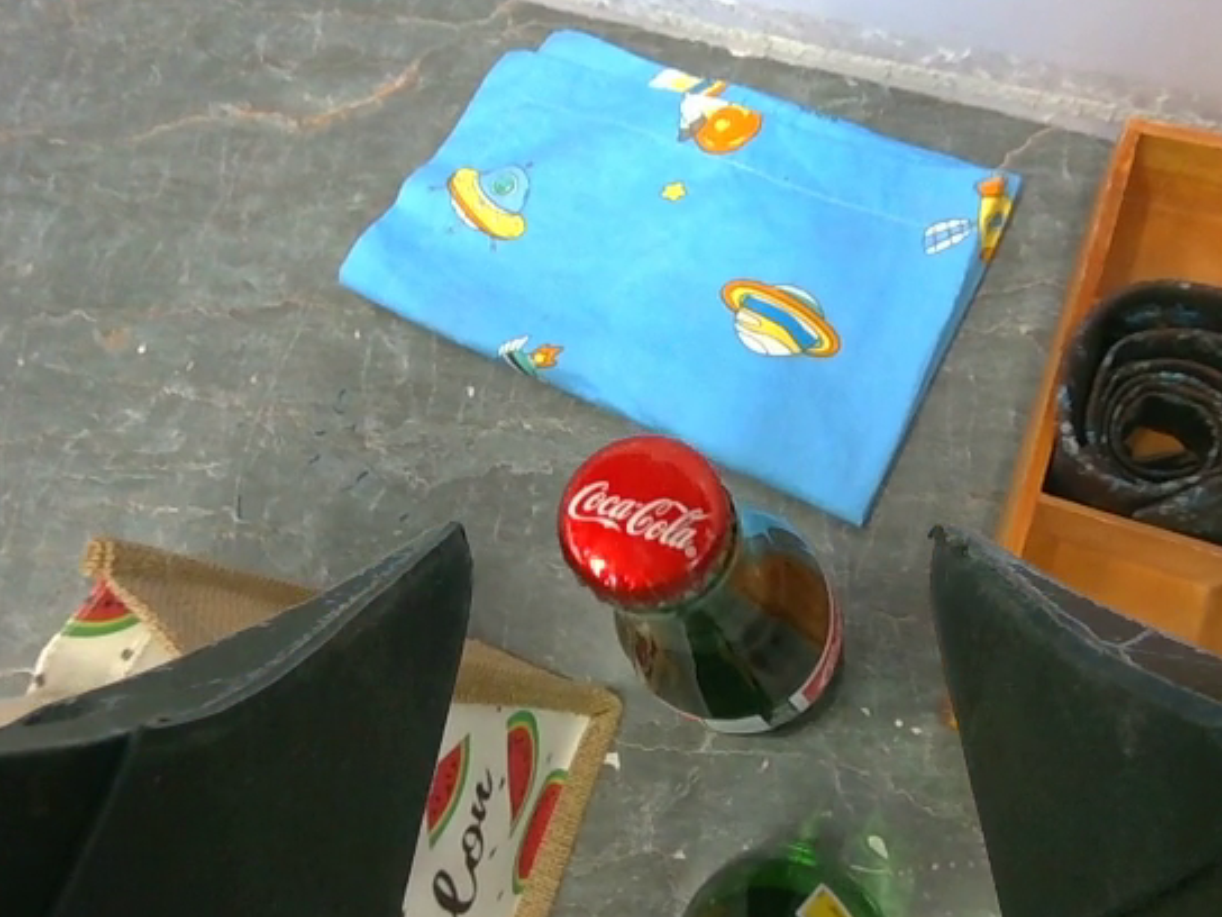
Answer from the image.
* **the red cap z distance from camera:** 134 mm.
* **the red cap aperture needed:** 25 mm.
